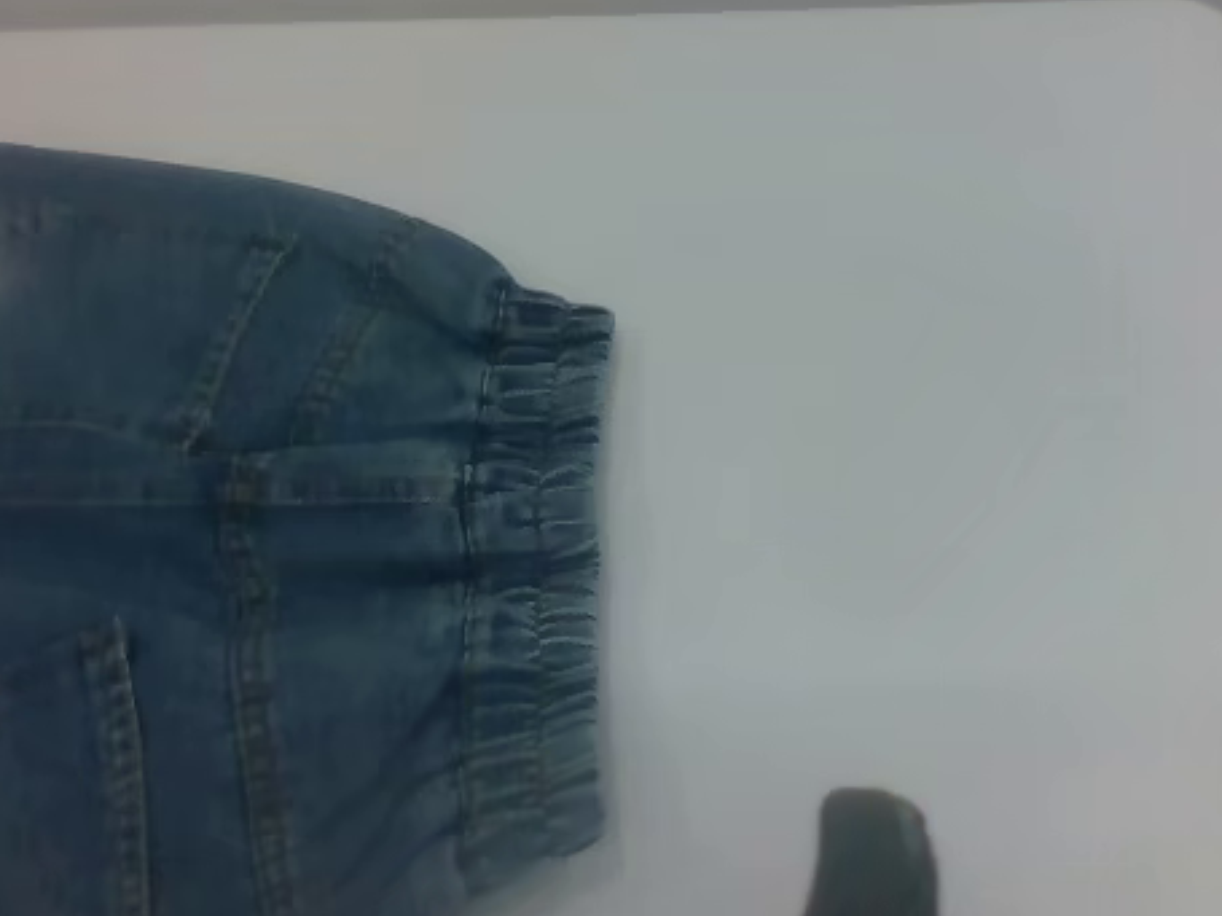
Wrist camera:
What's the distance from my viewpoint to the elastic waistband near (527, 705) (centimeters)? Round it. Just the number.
50
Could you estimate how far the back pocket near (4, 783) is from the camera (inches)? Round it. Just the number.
19
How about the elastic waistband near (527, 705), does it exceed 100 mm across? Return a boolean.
False
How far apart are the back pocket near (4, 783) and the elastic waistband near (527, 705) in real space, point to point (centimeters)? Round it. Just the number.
15
